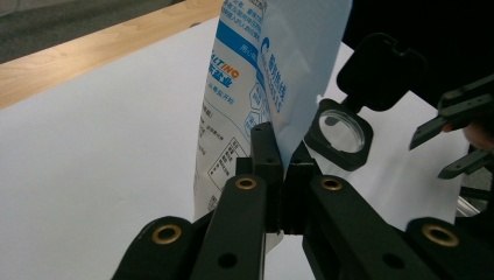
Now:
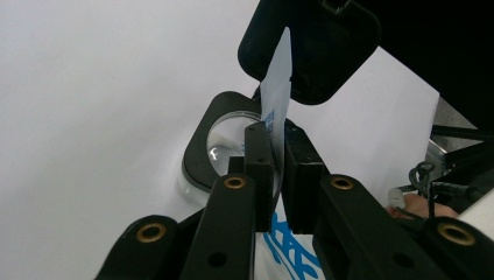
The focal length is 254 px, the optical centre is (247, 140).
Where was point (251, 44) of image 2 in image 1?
[346, 71]
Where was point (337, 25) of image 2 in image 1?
[400, 62]
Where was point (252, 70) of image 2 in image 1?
[343, 87]
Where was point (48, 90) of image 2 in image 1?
[201, 94]
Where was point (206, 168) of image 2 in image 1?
[319, 136]
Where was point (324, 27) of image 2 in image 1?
[393, 63]
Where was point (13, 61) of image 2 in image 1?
[183, 75]
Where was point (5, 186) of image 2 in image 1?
[180, 143]
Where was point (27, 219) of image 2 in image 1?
[192, 165]
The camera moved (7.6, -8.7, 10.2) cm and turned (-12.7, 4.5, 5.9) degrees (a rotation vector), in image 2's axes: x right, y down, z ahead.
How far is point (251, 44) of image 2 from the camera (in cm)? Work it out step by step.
Same point in image 1: (346, 71)
Lens distortion: small
Without the rotation = (346, 71) rotated by (12.7, -4.5, -5.9) degrees = (321, -1)
Parallax in x = 321 - 251 = 70 px
Pixels from centre = 321 - 247 = 74 px
Depth = (focal length * move right - pixels from centre * move ahead) / parallax = (254 * 7.6 - 74 * 10.2) / 70 = (1930.4 - 754.8) / 70 = 1175.6 / 70 = 16.8 cm
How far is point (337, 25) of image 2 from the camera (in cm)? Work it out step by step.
Same point in image 1: (400, 62)
Lens distortion: small
Without the rotation = (400, 62) rotated by (12.7, -4.5, -5.9) degrees = (376, -16)
Parallax in y = -16 - 25 = -41 px
Pixels from centre = -16 - 140 = -156 px
Depth = (focal length * move down - pixels from centre * move ahead) / parallax = (254 * (-8.7) - (-156) * 10.2) / (-41) = (-2209.8 - (-1591.2)) / (-41) = -618.6 / (-41) = 15.1 cm
